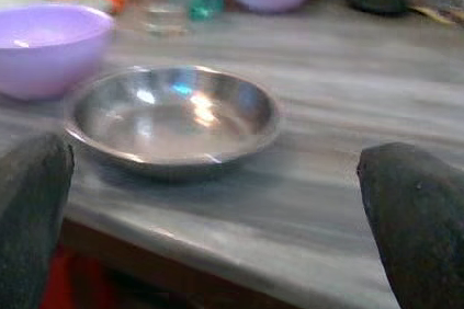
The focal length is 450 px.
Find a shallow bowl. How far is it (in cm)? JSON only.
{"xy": [172, 116], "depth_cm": 36.6}
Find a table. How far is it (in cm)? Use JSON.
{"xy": [320, 168], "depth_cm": 30.9}
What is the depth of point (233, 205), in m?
0.275
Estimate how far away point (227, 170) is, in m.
0.290
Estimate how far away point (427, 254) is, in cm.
7.3
